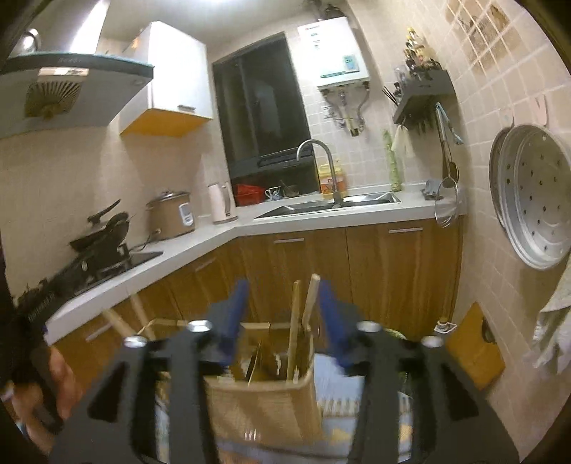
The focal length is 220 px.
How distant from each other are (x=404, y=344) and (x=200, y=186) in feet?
5.190

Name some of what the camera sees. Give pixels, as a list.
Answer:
- cutting board [475,346]

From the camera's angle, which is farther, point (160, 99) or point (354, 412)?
point (160, 99)

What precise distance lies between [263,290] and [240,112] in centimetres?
135.5

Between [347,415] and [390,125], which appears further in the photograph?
[390,125]

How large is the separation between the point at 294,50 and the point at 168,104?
97.1 centimetres

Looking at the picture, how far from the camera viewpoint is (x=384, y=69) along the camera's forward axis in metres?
0.916

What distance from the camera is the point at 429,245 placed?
0.752 meters

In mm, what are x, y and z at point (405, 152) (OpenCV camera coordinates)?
(526, -346, 803)

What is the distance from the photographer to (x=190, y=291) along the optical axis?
76.0cm

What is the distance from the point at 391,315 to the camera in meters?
0.895

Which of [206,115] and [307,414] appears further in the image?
[206,115]

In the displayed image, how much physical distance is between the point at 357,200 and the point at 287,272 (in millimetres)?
557

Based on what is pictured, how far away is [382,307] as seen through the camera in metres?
0.901

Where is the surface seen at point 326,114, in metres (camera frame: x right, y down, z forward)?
(0.271, -0.774, 1.271)

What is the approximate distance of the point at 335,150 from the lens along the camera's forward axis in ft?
4.350

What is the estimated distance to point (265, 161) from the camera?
1562 mm

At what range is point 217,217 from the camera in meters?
1.239
